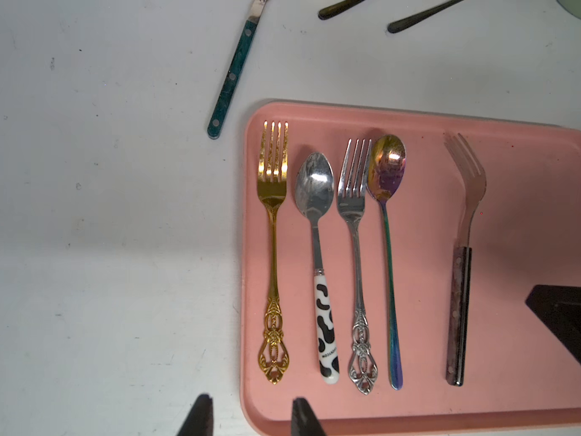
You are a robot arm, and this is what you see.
You're looking through the wrist camera. How would you move to aim straight at the spoon located at (314,178)?
(A) left: 2 inches / down: 1 inch
(B) left: 2 inches / up: 1 inch
(C) right: 2 inches / up: 1 inch
(D) right: 2 inches / down: 1 inch

C

my fingertips and the fork located at (272,171), less than 6 inches apart?
(A) No
(B) Yes

A

Is the tray located at (544,227) left or right of the robot hand?
(A) right
(B) left

A

How far forward must the end effector still travel before its fingertips come level with the spoon located at (314,178)?
(A) 1 inch
(B) 4 inches
(C) 7 inches
(D) 2 inches

C

